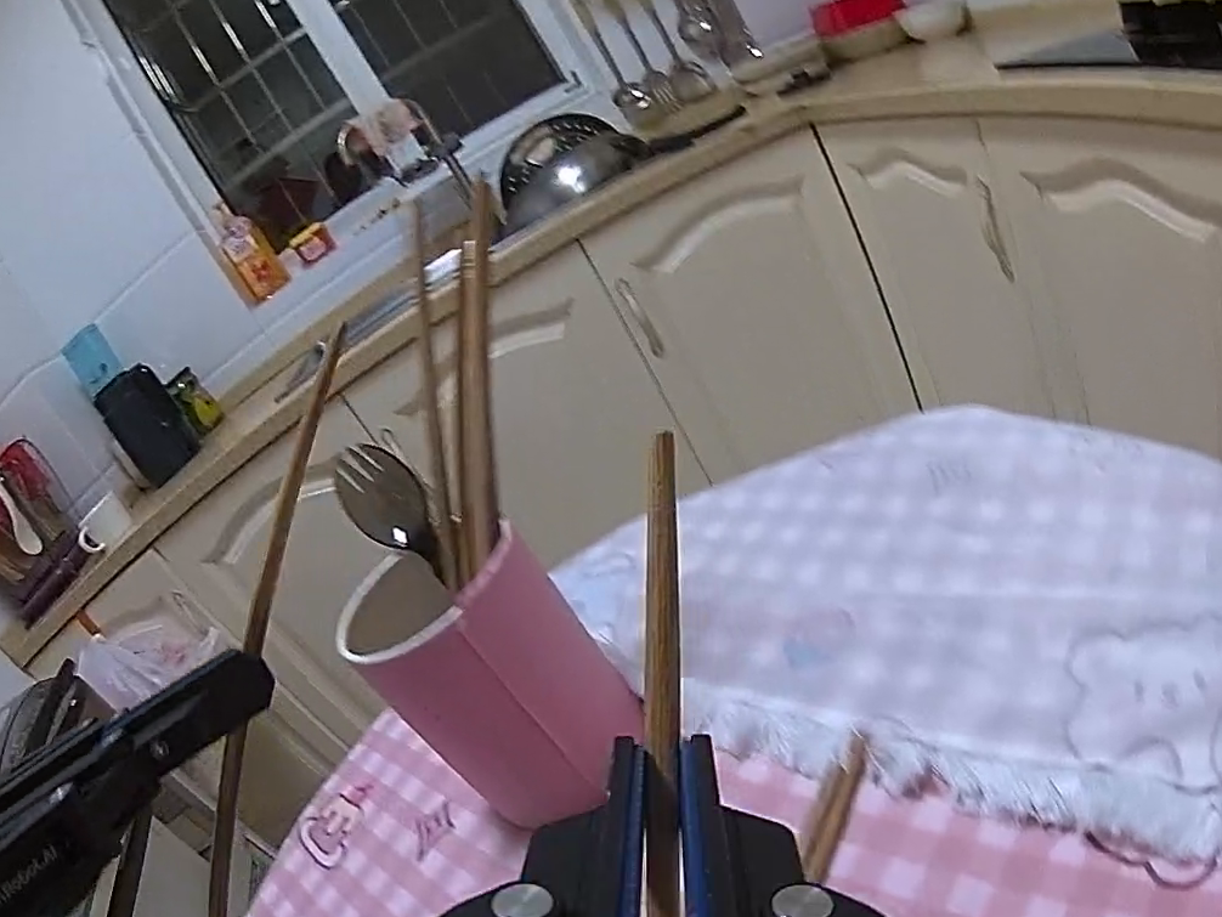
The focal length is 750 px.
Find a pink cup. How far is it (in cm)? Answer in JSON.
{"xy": [497, 674], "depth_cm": 25.1}
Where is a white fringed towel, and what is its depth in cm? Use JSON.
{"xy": [1131, 641], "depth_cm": 22.5}
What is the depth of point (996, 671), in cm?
24.8
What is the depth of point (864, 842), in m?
0.228
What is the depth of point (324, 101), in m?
1.308
